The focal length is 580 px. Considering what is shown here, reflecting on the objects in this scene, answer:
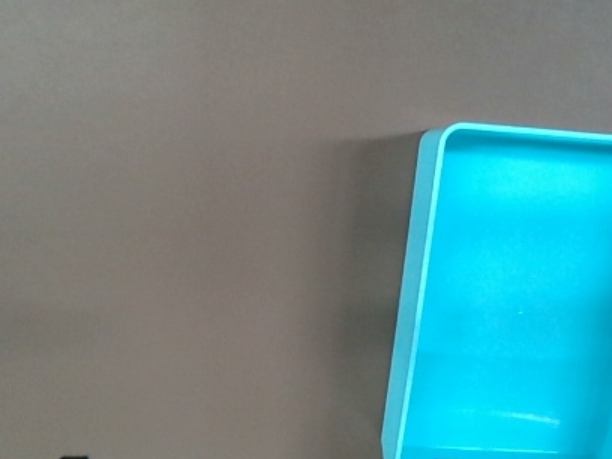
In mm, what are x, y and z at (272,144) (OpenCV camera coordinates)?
(-28, -70, 486)

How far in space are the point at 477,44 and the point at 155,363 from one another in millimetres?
391

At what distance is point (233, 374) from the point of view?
1.738ft

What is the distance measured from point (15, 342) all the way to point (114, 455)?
14.2 centimetres

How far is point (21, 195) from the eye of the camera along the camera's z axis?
0.489m

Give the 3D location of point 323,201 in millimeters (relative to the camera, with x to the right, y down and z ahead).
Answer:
(15, -23, 498)

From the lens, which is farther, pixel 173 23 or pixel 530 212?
pixel 530 212

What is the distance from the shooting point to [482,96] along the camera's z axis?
48.3 centimetres

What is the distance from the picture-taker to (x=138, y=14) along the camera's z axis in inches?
18.20

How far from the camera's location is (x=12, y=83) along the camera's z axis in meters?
0.470

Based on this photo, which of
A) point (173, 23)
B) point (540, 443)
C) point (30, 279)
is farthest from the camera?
point (540, 443)

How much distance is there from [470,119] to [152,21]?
0.268 meters

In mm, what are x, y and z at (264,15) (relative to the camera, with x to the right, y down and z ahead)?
(-33, -168, 465)

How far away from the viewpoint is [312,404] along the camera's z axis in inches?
21.20

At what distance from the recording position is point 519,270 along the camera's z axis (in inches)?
20.32

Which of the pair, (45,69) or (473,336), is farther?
(473,336)

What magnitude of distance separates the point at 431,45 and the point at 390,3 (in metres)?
0.046

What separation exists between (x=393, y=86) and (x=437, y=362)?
0.251 m

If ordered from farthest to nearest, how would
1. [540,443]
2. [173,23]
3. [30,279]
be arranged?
[540,443]
[30,279]
[173,23]

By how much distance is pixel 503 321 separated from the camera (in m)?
0.526

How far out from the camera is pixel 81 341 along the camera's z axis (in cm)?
51.8

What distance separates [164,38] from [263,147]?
4.54 inches

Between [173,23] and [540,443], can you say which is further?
[540,443]
